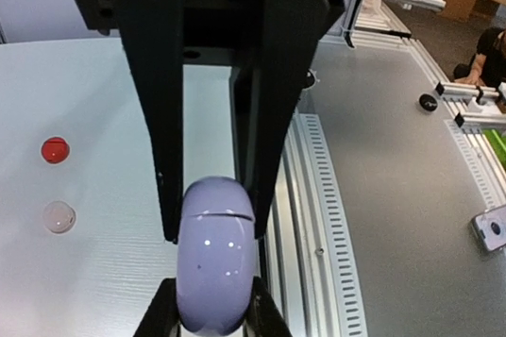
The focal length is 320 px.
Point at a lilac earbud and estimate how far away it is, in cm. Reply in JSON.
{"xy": [216, 241], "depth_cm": 7.4}
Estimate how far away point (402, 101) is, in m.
0.656
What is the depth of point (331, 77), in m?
0.700
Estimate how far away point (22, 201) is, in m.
0.458
